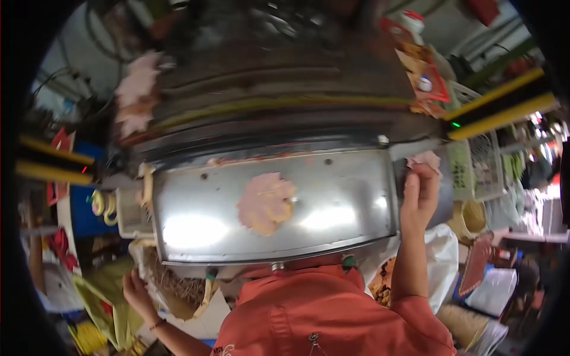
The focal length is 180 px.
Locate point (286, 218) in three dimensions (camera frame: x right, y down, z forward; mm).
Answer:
(-15, 63, 312)

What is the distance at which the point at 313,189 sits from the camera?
1.168ft

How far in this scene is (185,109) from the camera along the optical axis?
185 mm

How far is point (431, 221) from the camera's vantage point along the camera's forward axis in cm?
40.4

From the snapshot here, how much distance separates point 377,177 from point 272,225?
0.250 metres

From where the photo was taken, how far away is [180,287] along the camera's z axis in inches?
17.08

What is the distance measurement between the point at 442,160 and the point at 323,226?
36.6 cm

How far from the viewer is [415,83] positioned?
288 mm

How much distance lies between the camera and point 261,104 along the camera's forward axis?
0.210 metres

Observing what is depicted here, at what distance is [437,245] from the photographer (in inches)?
21.40

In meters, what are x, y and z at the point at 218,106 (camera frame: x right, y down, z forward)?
(-0.094, -0.093, 0.196)

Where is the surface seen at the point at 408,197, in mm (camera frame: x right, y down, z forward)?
(165, 22, 230)

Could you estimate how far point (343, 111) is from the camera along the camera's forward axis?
25.1 cm

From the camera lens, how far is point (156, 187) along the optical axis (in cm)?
32.2
